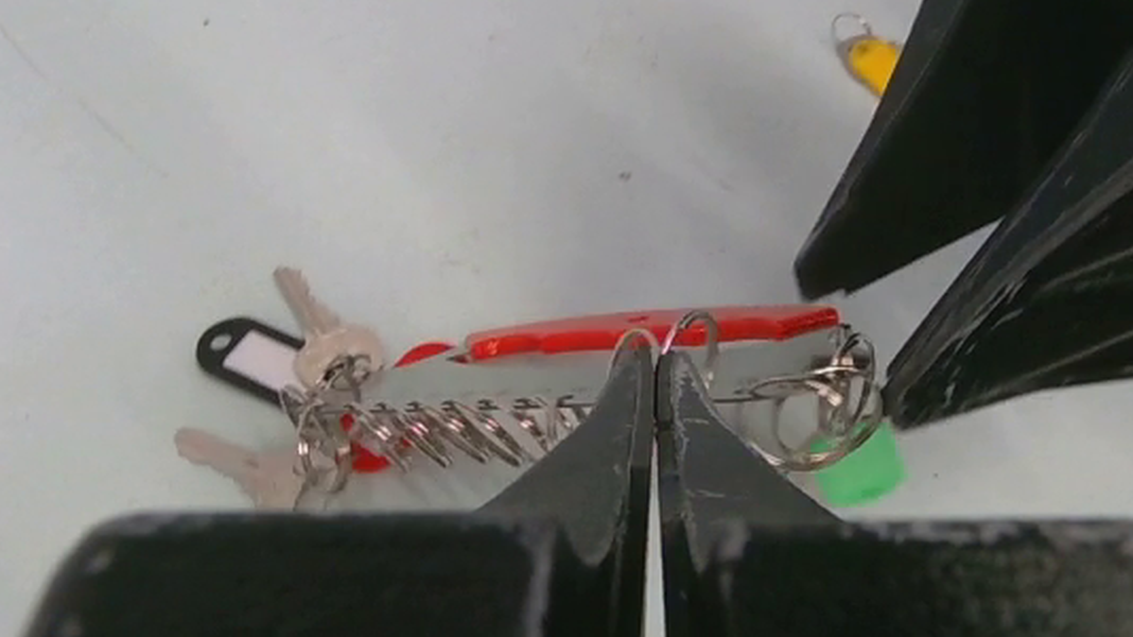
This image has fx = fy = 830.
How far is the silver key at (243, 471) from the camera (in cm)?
24.5
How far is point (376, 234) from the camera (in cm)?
28.5
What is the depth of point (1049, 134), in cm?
19.7
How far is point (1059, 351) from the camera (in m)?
0.160
